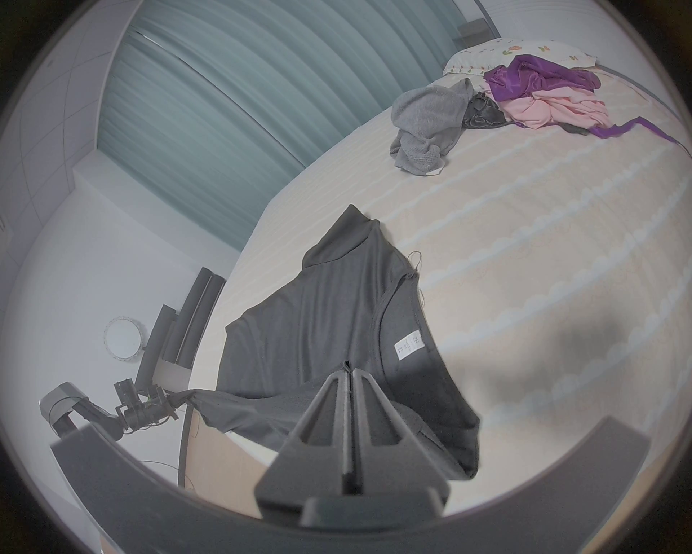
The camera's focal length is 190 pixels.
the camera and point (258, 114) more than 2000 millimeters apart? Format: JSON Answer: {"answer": false}
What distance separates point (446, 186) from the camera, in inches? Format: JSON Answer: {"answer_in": 10.6}
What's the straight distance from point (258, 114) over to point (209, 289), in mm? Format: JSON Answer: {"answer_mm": 1929}
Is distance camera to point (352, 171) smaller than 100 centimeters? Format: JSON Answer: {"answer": true}
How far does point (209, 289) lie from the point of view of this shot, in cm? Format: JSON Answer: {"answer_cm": 196.3}
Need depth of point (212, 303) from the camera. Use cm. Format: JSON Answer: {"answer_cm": 193.8}
